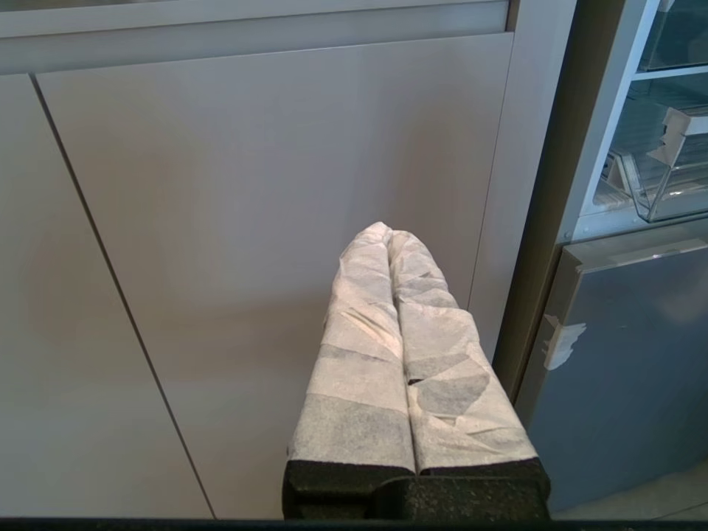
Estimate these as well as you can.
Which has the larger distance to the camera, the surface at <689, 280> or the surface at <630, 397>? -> The surface at <630, 397>, by depth.
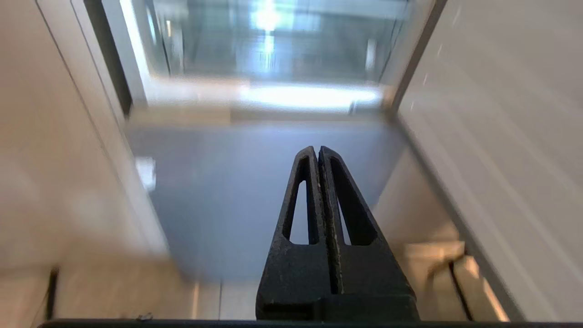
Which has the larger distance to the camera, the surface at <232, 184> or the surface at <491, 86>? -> The surface at <232, 184>, by depth.
